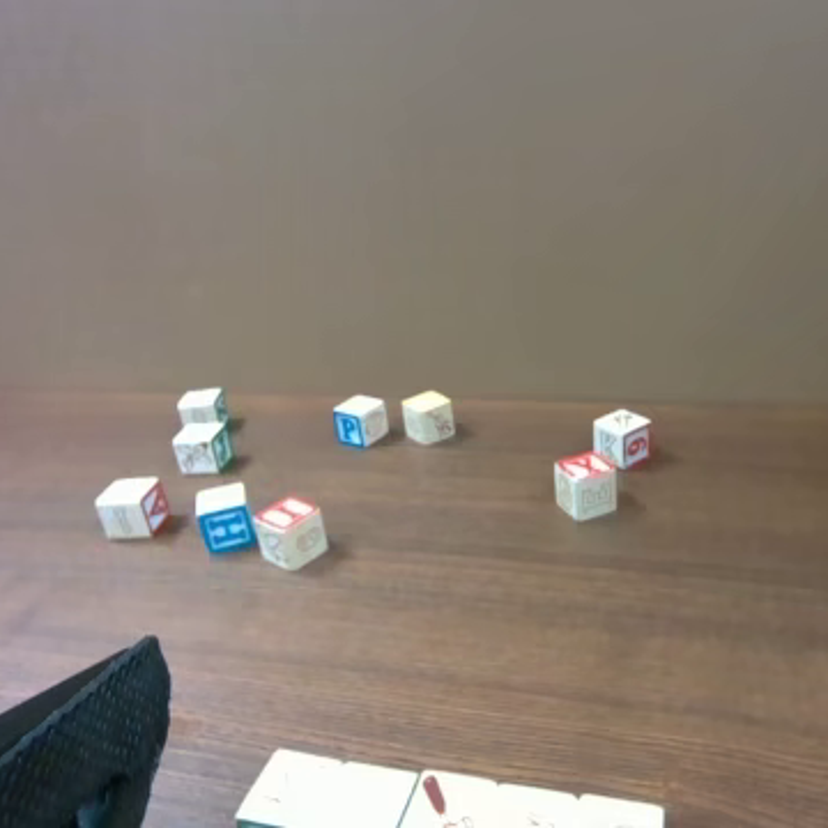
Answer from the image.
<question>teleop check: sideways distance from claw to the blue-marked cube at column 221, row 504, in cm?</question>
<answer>Left: 19.3 cm</answer>
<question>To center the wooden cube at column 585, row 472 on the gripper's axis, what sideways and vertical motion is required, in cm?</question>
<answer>Right: 3.3 cm, then down: 15.9 cm</answer>
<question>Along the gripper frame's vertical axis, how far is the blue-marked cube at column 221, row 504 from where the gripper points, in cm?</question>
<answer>Down: 17.4 cm</answer>
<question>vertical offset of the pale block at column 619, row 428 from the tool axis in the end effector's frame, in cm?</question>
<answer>Down: 15.8 cm</answer>
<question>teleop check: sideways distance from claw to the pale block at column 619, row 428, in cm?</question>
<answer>Right: 6.1 cm</answer>
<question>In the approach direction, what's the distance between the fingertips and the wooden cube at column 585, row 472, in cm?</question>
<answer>Roughly 34.0 cm</answer>
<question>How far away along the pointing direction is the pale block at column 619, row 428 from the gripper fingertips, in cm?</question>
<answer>Roughly 40.3 cm</answer>
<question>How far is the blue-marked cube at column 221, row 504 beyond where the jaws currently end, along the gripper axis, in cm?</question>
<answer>Roughly 32.4 cm</answer>
